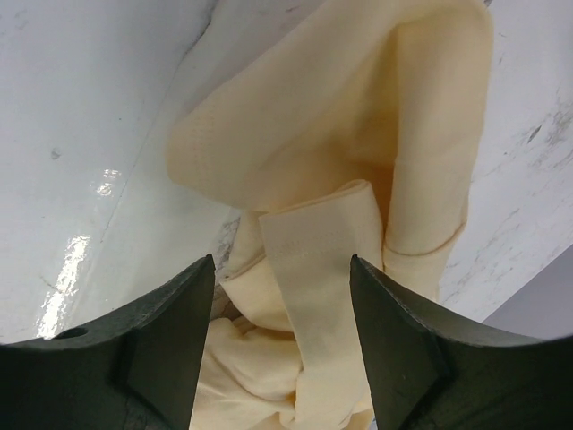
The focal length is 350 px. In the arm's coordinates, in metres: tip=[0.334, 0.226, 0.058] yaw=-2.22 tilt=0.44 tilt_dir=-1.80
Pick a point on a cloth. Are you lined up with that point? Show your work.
Cloth: pixel (341, 141)
Spot straight below the gripper: (280, 264)
Offset right in the picture ≈ 0.040 m
Offset up in the picture ≈ 0.039 m
Picture right, in the arm's axes = (cos(yaw), sin(yaw)) = (cos(-2.22), sin(-2.22)) = (-0.605, -0.797)
Picture up, in the arm's axes = (-sin(yaw), cos(yaw)) = (0.797, -0.605)
Move = offset right · picture right + offset up · picture up = 0.040 · (-0.605, -0.797) + 0.039 · (0.797, -0.605) = (0.007, -0.055) m
Goal = tip + move = (0.334, 0.226) + (0.007, -0.055) = (0.341, 0.171) m
Length of the move = √(0.007² + (-0.055)²) = 0.055 m
Lined up (within 0.02 m)? 0.055 ≥ 0.02, so no
